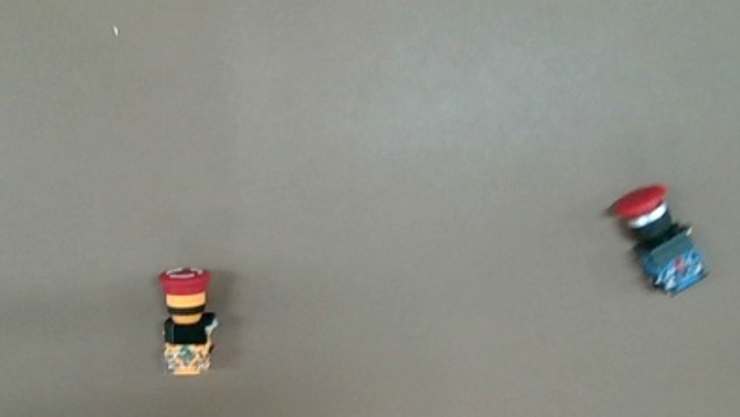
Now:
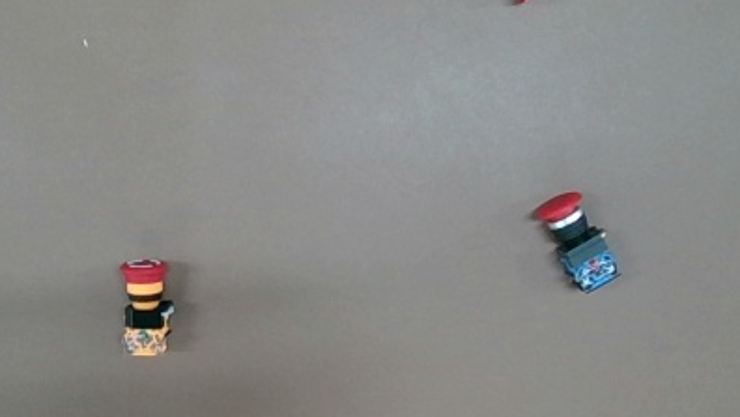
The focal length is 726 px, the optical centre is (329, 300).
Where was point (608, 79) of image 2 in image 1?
[690, 61]
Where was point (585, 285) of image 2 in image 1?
[669, 287]
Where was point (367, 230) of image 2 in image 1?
[428, 232]
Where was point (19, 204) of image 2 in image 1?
[45, 210]
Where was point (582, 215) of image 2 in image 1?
[666, 211]
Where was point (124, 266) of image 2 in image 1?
[162, 276]
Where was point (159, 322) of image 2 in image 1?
[202, 337]
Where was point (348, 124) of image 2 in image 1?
[407, 115]
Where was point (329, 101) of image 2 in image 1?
[386, 91]
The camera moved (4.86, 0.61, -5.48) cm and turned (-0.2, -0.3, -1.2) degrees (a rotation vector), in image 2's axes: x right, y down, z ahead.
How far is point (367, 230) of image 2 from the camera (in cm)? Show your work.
In image 1: (428, 232)
Lens distortion: small
Without the rotation = (428, 232) rotated by (0.2, 0.3, 1.2) degrees = (433, 232)
Disparity in x = 433 - 367 = 66 px
Pixels from centre = 433 - 329 = 104 px
Depth = (focal length · move right - pixels from centre · move ahead) / disparity = (726 · 4.86 - 104 · (-5.48)) / 66 = (3528.36 - (-569.92)) / 66 = 4098.28 / 66 = 62.1 cm
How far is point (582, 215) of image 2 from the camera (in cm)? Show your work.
In image 1: (666, 211)
Lens distortion: small
Without the rotation = (666, 211) rotated by (0.2, 0.3, 1.2) degrees = (673, 215)
Disparity in x = 673 - 582 = 91 px
Pixels from centre = 673 - 329 = 344 px
Depth = (focal length · move right - pixels from centre · move ahead) / disparity = (726 · 4.86 - 344 · (-5.48)) / 91 = (3528.36 - (-1885.12)) / 91 = 5413.48 / 91 = 59.5 cm
